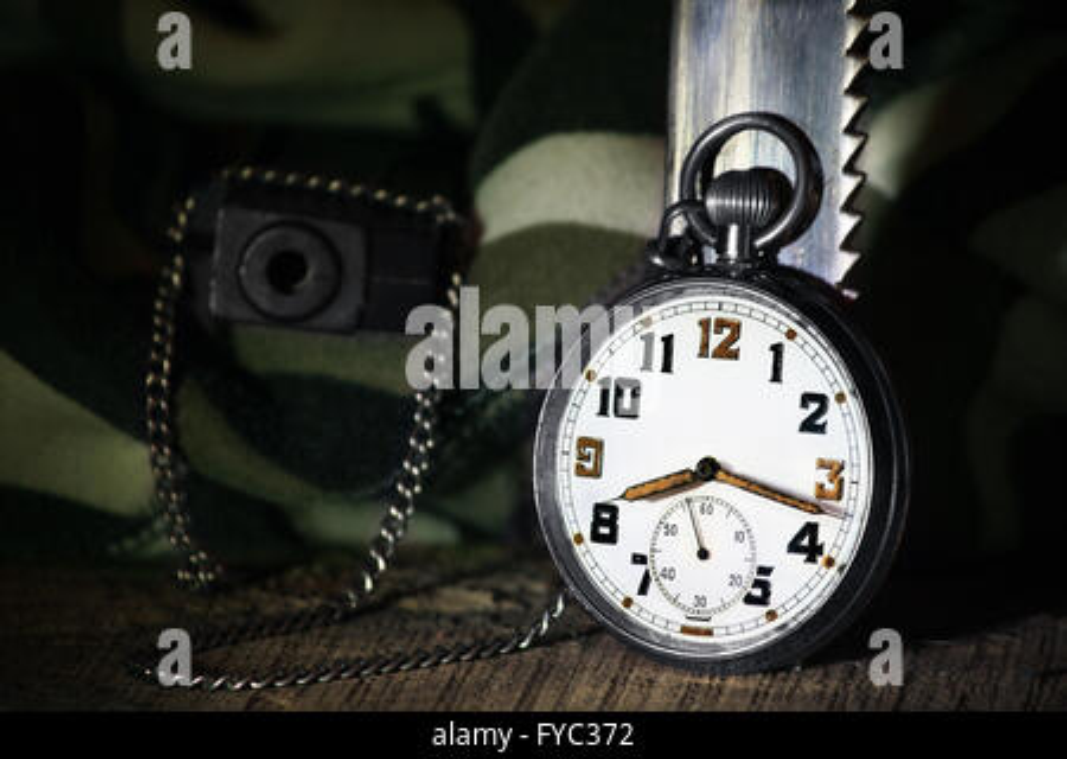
[INFO] farther object (the small seconds subdial at (703, 556) | pixel (399, 411)): pixel (399, 411)
[INFO] farther target (the pocket watch at (724, 437), pixel (88, 383)): pixel (88, 383)
[INFO] camera depth of the metal watch chain at (392, 508): 28.5cm
[INFO] the watch crown at (745, 207) or pixel (356, 342) farther away: pixel (356, 342)
[INFO] depth of pixel (558, 278): 28.7cm
[INFO] spatial distance the small seconds subdial at (703, 556) to pixel (558, 278): 5.6cm
